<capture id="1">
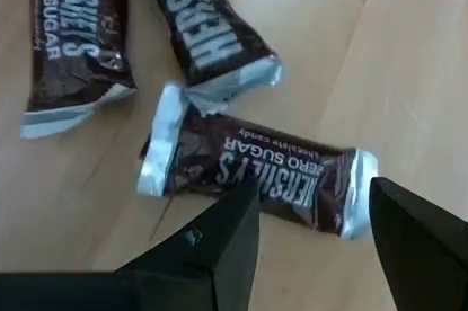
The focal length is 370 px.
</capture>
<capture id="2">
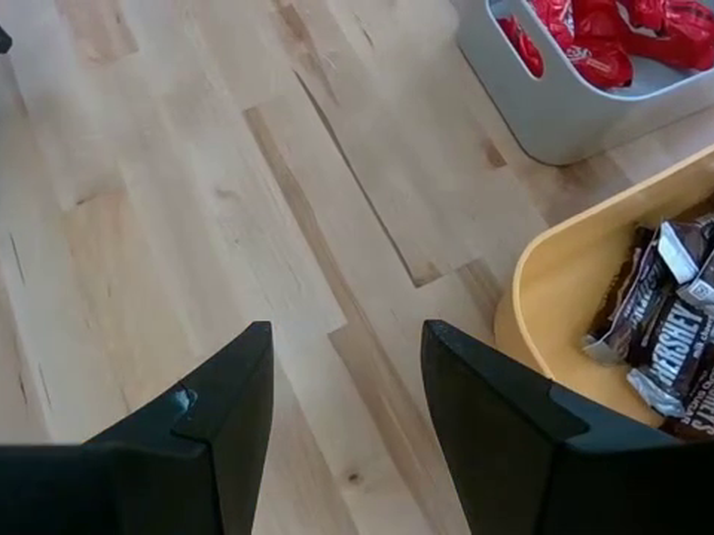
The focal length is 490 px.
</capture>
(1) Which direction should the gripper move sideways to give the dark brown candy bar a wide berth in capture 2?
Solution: Left.
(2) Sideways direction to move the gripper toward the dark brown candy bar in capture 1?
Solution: Left.
